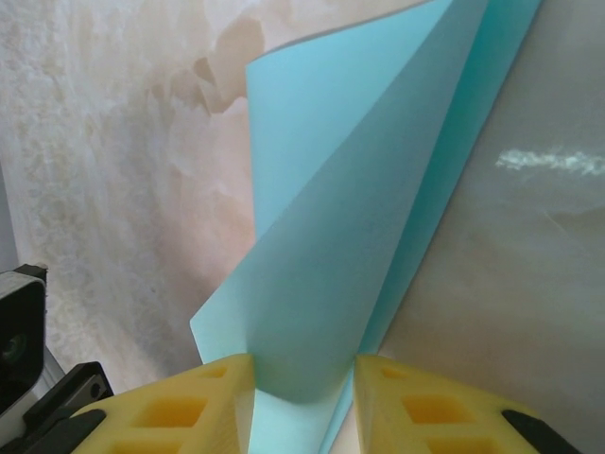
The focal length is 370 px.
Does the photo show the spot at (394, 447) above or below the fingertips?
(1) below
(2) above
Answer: 1
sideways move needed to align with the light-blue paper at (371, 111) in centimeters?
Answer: right 1.4 cm
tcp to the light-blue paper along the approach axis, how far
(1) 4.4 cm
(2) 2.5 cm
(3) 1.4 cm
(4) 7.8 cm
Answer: 3
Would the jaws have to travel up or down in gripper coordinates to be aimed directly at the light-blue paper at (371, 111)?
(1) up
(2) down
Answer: 1
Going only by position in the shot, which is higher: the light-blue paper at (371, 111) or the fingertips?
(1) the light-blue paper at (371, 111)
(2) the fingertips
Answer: 1
